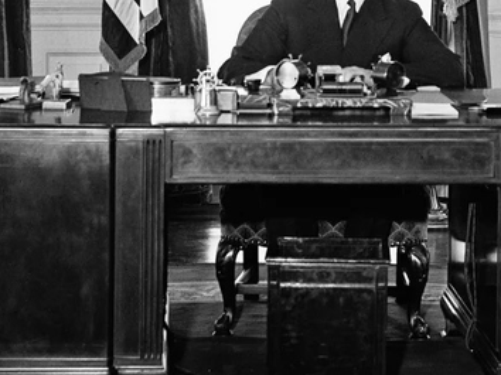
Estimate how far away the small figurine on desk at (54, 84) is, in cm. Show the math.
Opposite edges: (58, 65), (58, 108)
Actual size ≈ 12.9 cm
Size in the image = 108 − 65 = 43 px
Focal length ≈ 1410 px
Depth = focal length × actual size / size in the image = 1410 × 12.9 / 43 = 423.0 cm
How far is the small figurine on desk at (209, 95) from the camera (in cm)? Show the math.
Opposite edges: (207, 69), (206, 116)
Actual size ≈ 13.1 cm
Size in the image = √((207 − 206)² + (116 − 69)²) = 47 px
Depth = focal length × actual size / size in the image = 1410 × 13.1 / 47 = 393.0 cm
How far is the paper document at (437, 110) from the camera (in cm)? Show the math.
Opposite edges: (409, 110), (458, 111)
Actual size ≈ 13.6 cm
Size in the image = √((458 − 409)² + (111 − 110)²) = 49 px
Depth = focal length × actual size / size in the image = 1410 × 13.6 / 49 = 391.3 cm
